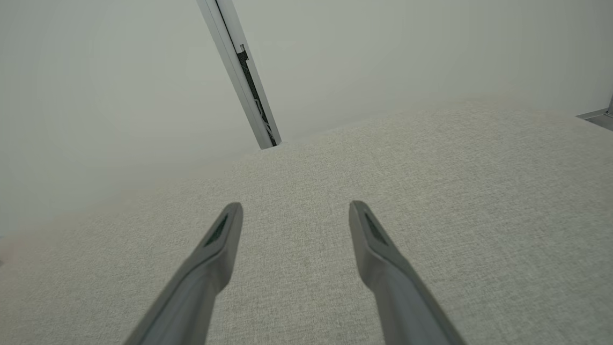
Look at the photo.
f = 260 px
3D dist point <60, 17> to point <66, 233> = 19.6 inches
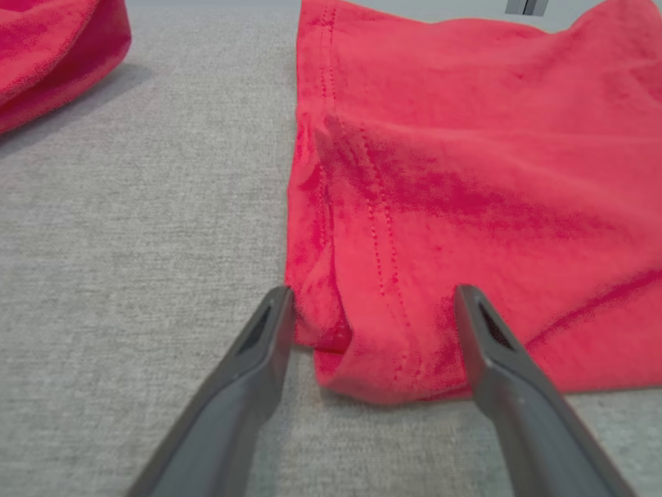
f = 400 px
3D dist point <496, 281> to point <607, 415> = 1.8 inches
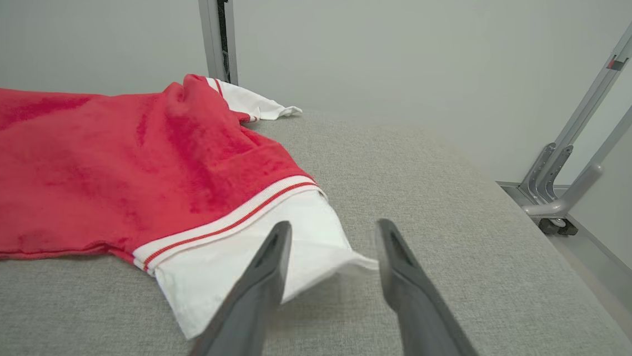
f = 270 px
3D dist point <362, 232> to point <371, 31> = 23.4 inches
